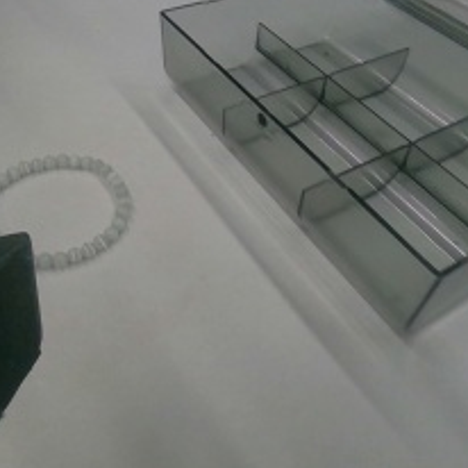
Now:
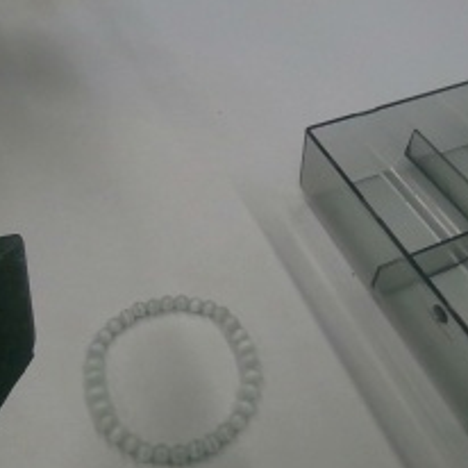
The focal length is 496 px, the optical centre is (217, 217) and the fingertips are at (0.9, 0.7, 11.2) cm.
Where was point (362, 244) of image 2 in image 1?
[212, 98]
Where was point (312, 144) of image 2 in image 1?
[168, 24]
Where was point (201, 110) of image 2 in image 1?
[79, 28]
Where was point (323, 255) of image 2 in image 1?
[188, 124]
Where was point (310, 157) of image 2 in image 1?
[168, 37]
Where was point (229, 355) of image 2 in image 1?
[105, 194]
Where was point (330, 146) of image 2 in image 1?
[185, 27]
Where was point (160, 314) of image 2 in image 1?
[43, 172]
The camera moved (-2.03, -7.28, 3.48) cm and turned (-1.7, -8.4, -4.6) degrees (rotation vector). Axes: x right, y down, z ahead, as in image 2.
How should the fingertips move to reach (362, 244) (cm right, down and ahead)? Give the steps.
Match in image 1: (212, 98)
Lens distortion: small
With the camera's turn undone = (212, 98) rotated by (1.7, 8.4, 4.6) degrees = (296, 84)
Parallax in y = 84 - 244 = -160 px
Pixels from centre = 84 - 217 = -133 px
Depth = (focal length * move down - pixels from centre * move ahead) / parallax = (496 * (-7.28) - (-133) * 3.48) / (-160) = (-3610.88 - (-462.84)) / (-160) = -3148.04 / (-160) = 19.7 cm
Right of the camera = (x - centre x) * depth / focal length = (362 - 217) * 19.7 / 496 = 5.8 cm
Down from the camera = (y - centre y) * depth / focal length = (244 - 217) * 19.7 / 496 = 1.1 cm
From the fingertips = (right, down, depth) - fingertips = (5.8, 1.1, 19.7) - (0.9, 0.7, 11.2) = (4.9, 0.4, 8.5) cm
Between the fingers? no
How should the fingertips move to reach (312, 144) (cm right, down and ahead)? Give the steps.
Match in image 1: (168, 24)
Lens distortion: small
With the camera's turn undone = (168, 24) rotated by (1.7, 8.4, 4.6) degrees = (257, 7)
Parallax in y = 7 - 144 = -137 px
Pixels from centre = 7 - 217 = -210 px
Depth = (focal length * move down - pixels from centre * move ahead) / parallax = (496 * (-7.28) - (-210) * 3.48) / (-137) = (-3610.88 - (-730.8)) / (-137) = -2880.08 / (-137) = 21.0 cm
Right of the camera = (x - centre x) * depth / focal length = (312 - 217) * 21.0 / 496 = 4.0 cm
Down from the camera = (y - centre y) * depth / focal length = (144 - 217) * 21.0 / 496 = -3.1 cm
From the fingertips = (right, down, depth) - fingertips = (4.0, -3.1, 21.0) - (0.9, 0.7, 11.2) = (3.1, -3.8, 9.8) cm
Between the fingers? no
